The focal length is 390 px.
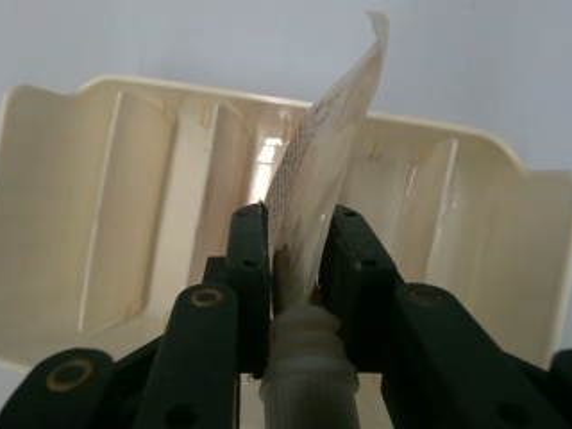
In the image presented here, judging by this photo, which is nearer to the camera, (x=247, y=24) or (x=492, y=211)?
(x=492, y=211)

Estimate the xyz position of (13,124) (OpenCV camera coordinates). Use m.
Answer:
(-0.121, -0.040, 0.161)

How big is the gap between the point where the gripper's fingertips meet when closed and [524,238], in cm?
11.1

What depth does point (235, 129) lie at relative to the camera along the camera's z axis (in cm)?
20.5

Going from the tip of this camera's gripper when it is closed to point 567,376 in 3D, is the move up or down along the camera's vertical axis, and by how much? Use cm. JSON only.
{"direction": "down", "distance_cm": 1.7}

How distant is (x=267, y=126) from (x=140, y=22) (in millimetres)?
113

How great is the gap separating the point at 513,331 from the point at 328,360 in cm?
12.4

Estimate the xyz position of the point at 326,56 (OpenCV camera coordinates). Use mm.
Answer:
(24, -95, 236)

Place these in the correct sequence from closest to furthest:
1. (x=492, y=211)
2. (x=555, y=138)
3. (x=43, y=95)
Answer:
(x=43, y=95) → (x=492, y=211) → (x=555, y=138)

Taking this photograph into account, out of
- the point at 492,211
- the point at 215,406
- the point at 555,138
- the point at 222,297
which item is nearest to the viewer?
the point at 215,406

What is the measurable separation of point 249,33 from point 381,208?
5.30 inches

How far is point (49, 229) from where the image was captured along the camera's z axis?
0.624 ft

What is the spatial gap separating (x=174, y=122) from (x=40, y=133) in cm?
8.0

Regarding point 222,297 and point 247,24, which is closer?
point 222,297

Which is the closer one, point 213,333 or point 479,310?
point 213,333

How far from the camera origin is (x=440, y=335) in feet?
0.212

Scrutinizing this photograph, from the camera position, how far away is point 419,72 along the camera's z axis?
23.2 cm

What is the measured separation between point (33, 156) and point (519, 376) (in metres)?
0.199

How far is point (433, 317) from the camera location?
0.069m

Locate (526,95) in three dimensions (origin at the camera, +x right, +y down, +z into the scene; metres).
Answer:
(0.134, -0.067, 0.228)

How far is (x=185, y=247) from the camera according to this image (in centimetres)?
24.1

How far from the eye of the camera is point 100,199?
0.603ft

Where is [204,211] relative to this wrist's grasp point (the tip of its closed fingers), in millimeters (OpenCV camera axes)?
(-39, -9, 71)

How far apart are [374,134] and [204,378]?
17.5cm

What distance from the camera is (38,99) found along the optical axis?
0.561 feet

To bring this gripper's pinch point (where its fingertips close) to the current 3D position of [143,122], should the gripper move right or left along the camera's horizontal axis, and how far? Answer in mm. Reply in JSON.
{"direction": "left", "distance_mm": 78}

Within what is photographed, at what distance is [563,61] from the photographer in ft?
0.741
